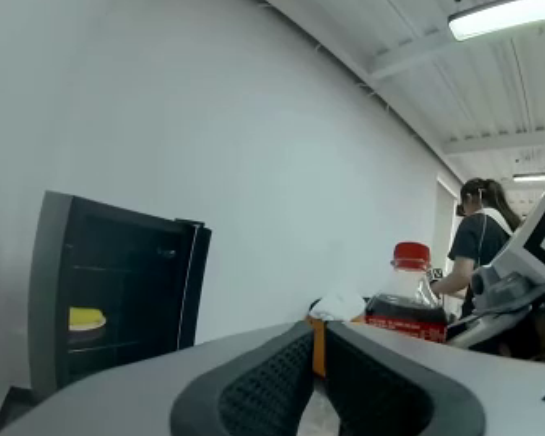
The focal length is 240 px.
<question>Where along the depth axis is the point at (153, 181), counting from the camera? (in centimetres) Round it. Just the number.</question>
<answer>131</answer>
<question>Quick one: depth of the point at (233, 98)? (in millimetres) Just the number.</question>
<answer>1514</answer>
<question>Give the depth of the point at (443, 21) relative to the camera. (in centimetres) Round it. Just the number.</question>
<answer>130</answer>
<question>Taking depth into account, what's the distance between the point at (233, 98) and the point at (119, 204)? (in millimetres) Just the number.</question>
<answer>930</answer>
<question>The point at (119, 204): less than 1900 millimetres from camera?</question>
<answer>Yep</answer>
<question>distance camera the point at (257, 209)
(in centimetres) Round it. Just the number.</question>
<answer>162</answer>
